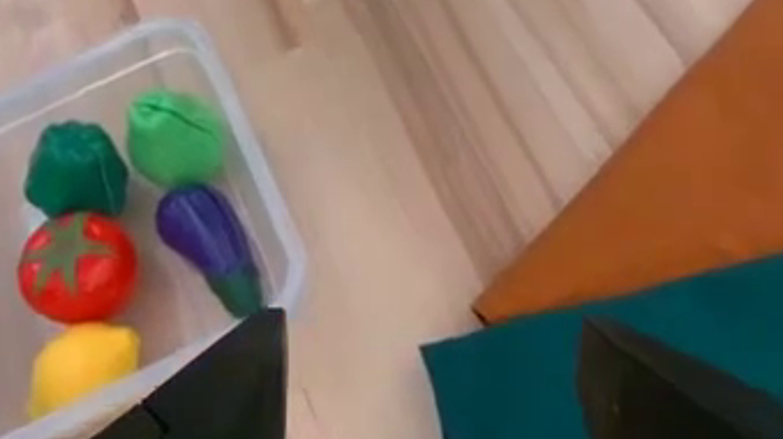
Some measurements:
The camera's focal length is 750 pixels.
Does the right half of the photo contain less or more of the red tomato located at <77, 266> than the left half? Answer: less
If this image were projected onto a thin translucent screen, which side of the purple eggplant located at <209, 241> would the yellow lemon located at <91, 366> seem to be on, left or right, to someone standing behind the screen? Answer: right
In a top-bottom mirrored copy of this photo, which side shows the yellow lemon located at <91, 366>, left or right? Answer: left
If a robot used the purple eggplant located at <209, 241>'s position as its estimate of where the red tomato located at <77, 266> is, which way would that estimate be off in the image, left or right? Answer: right
